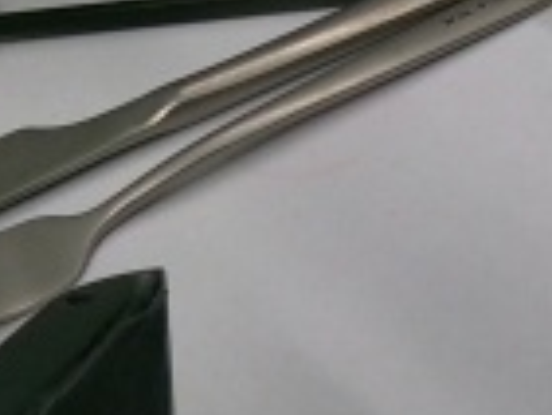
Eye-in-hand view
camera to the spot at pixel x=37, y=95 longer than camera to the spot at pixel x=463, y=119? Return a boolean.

true

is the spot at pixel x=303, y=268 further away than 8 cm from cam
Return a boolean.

true

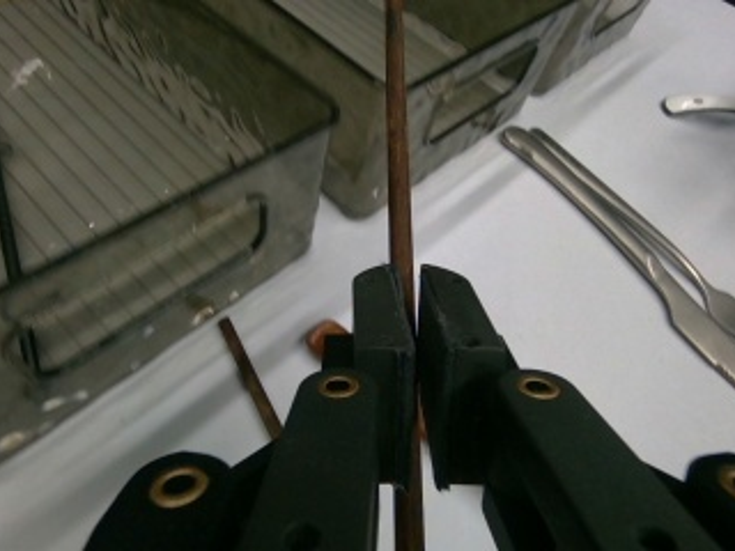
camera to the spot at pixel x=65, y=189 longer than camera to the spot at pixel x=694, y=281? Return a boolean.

false

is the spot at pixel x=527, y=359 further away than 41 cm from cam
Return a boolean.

false

